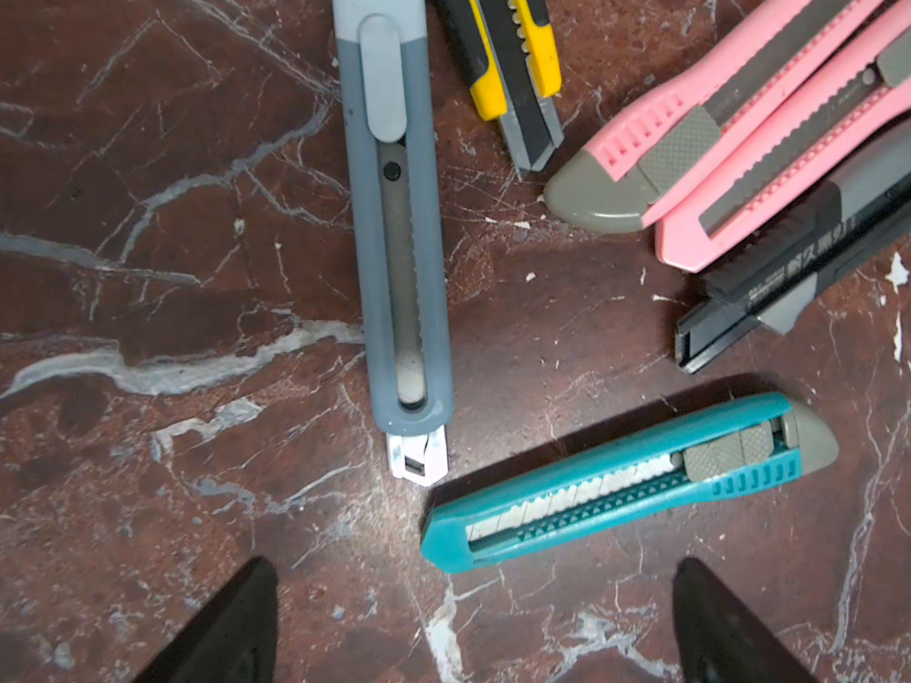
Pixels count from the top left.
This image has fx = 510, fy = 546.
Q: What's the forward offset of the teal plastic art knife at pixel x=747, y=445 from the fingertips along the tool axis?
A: 3.1 inches
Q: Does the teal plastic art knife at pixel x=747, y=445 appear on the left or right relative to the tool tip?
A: right
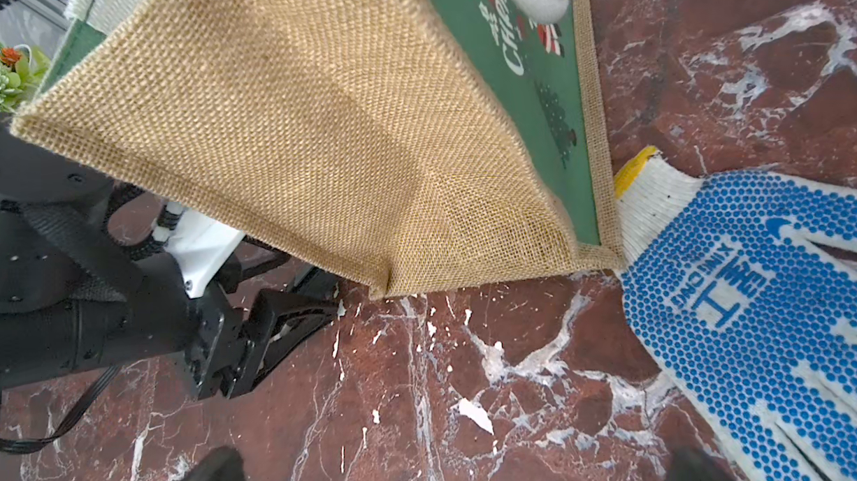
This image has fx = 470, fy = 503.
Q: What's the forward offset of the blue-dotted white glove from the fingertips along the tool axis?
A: 4.9 inches
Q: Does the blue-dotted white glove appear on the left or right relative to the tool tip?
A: right
